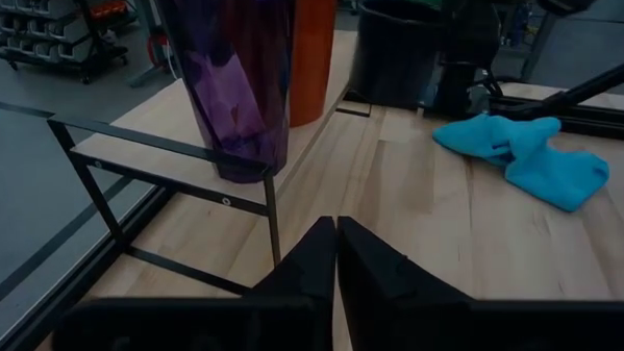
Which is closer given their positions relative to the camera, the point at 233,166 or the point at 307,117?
the point at 233,166

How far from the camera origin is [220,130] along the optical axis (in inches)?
8.95

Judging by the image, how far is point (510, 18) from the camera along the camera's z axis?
3154mm

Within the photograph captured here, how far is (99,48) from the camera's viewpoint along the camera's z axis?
111.45 inches

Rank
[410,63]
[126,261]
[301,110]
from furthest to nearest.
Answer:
[126,261], [410,63], [301,110]

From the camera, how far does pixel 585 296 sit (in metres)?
0.345

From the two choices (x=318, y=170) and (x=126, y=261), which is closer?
(x=126, y=261)

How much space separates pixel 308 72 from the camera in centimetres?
29.5

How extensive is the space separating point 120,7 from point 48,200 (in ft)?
8.325

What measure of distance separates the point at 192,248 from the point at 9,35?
11.469 ft

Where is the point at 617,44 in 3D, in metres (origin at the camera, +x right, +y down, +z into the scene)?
(2.959, -1.274, 3.270)

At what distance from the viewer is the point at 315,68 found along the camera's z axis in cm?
29.6

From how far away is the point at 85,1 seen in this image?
267.2 cm

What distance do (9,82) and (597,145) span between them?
3684 mm

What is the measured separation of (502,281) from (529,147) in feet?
0.732

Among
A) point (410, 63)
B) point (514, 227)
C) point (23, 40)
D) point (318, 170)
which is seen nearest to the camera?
point (410, 63)

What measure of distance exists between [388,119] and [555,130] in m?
0.257

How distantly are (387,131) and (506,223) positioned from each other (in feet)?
0.783

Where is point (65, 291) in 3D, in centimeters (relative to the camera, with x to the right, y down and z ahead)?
(-24.7, 11.6, 33.1)

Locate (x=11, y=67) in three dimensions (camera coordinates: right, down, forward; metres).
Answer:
(-2.637, -0.953, 2.919)

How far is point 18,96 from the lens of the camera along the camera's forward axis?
2.518 meters

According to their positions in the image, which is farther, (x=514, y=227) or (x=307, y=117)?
(x=514, y=227)

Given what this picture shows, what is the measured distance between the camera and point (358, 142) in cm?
55.6
